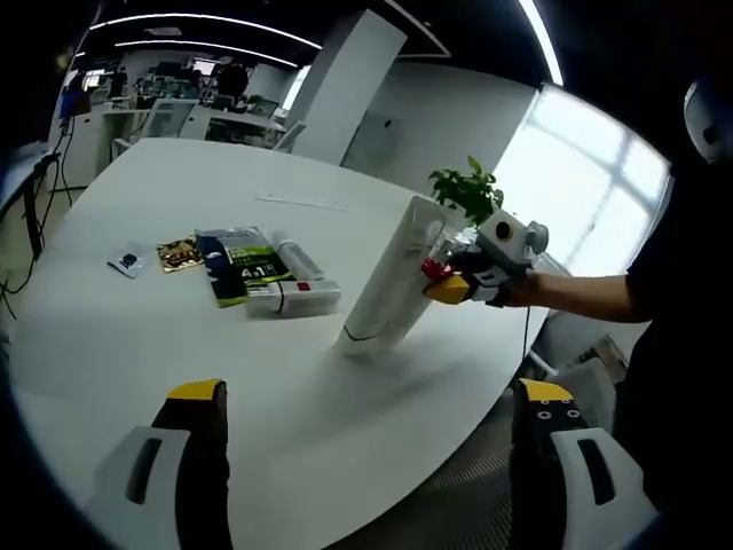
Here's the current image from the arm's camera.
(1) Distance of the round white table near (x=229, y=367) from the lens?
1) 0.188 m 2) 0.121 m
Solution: 1) 0.188 m
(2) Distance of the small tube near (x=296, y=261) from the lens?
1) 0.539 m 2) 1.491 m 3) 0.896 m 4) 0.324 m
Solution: 4) 0.324 m
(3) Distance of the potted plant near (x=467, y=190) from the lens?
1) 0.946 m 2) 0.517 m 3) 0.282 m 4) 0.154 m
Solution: 1) 0.946 m
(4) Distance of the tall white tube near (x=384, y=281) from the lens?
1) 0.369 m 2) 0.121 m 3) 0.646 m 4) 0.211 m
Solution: 4) 0.211 m
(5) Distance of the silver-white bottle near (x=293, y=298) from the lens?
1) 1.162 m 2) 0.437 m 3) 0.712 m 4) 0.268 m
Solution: 4) 0.268 m
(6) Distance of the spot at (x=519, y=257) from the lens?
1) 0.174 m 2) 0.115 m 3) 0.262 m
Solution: 3) 0.262 m
